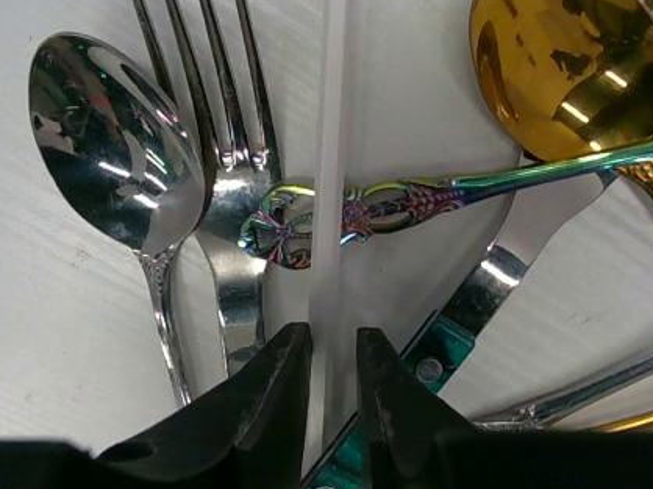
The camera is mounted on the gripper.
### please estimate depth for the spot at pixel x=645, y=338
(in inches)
6.0 in.

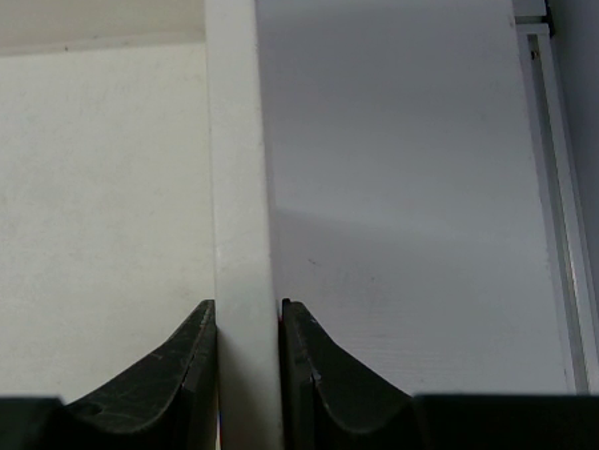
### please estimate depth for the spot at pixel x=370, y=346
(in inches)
15.3 in.

